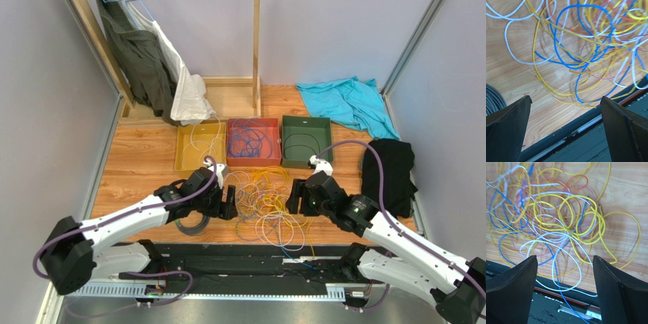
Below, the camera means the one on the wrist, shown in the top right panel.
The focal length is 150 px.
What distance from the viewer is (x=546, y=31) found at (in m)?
0.180

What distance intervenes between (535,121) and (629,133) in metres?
0.156

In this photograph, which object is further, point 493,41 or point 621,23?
point 621,23

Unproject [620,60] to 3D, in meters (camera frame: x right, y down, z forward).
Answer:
(0.087, -0.034, 0.239)

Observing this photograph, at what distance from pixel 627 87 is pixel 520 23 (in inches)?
8.25

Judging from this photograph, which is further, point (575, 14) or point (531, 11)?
point (575, 14)

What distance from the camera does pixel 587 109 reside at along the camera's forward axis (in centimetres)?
24.4

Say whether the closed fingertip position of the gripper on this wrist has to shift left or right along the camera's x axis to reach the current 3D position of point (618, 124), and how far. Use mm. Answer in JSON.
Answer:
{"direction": "right", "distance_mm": 37}

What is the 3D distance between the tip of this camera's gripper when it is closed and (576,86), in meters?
0.067

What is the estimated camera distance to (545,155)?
24.4 cm

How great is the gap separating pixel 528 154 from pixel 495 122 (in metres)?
0.183

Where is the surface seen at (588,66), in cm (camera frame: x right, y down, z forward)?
(3.2, -2.2, 21.9)

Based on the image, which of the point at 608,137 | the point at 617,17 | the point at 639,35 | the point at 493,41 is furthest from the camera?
the point at 639,35

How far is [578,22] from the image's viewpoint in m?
0.192

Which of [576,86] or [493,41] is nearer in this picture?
[493,41]

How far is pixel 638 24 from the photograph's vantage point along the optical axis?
0.227m

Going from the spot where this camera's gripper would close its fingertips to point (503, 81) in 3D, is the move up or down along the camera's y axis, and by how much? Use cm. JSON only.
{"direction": "up", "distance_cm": 1.9}

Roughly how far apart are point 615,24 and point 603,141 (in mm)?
210

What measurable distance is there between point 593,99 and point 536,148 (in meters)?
0.124

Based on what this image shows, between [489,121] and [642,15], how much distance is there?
0.249 m

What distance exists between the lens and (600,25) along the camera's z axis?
0.664 feet

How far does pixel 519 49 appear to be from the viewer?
0.574ft

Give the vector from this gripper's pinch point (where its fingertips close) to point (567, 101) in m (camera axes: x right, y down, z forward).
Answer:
(0.002, 0.011, 0.074)

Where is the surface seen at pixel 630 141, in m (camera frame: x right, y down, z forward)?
(0.036, 0.034, 0.082)

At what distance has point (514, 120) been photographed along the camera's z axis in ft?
0.339

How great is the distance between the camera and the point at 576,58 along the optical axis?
208 mm

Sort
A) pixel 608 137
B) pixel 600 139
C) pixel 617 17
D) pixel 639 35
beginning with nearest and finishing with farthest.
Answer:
pixel 608 137 → pixel 617 17 → pixel 639 35 → pixel 600 139
